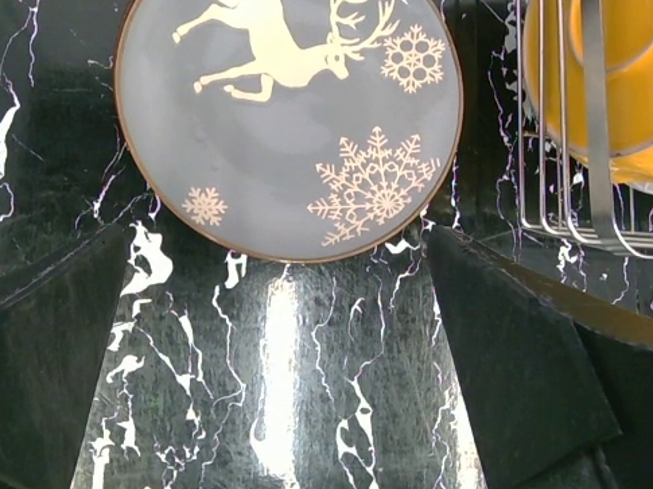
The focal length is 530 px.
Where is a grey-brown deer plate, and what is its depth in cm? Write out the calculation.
Pixel: (290, 78)
Endpoints: (116, 90), (461, 90)
Span in the image = 461 − 116 = 345 px
Actual span ≈ 21.2 cm
Distance = focal length × actual span / span in the image = 530 × 21.2 / 345 = 32.6 cm
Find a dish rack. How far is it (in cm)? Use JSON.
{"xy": [595, 224], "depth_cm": 26.4}
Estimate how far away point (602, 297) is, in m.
0.380
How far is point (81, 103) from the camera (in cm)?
32.0
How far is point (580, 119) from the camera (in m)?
0.287
